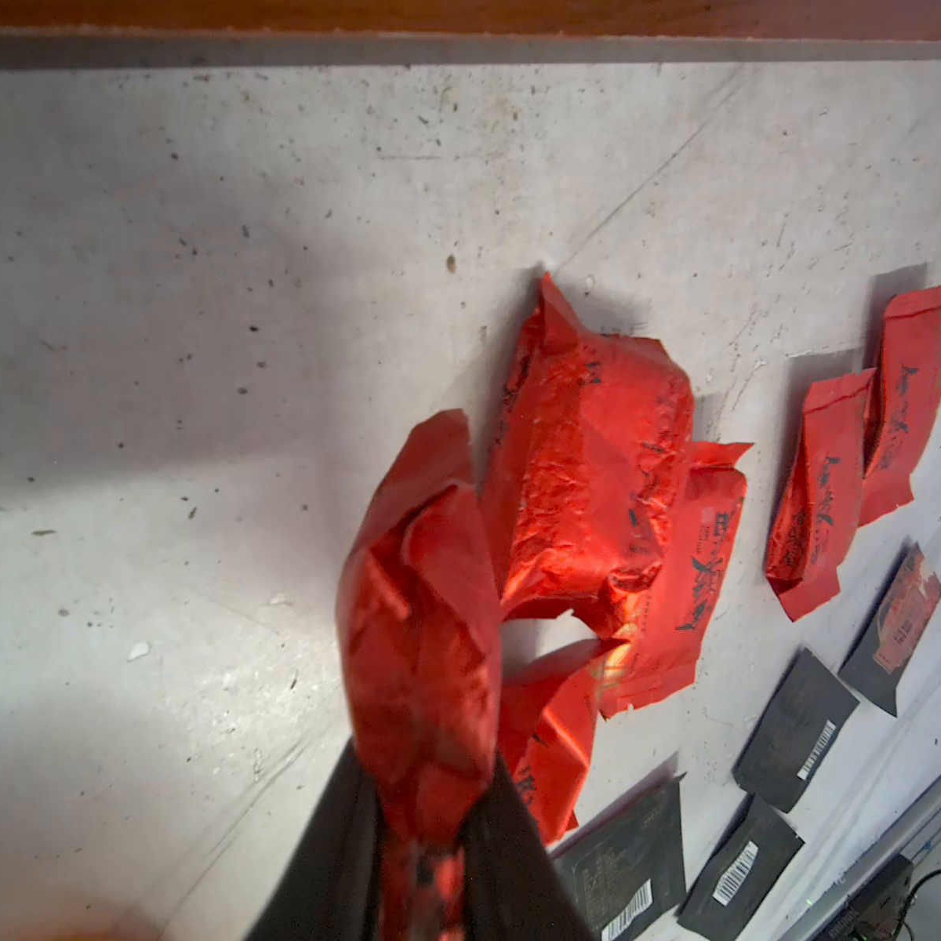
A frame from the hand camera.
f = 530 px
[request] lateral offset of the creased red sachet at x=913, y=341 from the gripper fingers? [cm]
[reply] About 22.9 cm to the right, I think.
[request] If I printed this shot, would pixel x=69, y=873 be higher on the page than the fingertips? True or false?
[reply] False.
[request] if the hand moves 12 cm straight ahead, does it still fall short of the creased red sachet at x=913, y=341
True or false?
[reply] True
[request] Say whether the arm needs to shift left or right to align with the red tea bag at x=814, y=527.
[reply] Right for the red tea bag at x=814, y=527.
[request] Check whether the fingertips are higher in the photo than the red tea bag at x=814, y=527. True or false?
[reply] False.
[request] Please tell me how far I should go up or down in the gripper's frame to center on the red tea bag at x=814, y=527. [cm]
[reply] It's 4.2 cm down.
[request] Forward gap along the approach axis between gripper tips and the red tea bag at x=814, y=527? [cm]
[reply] About 13.6 cm.
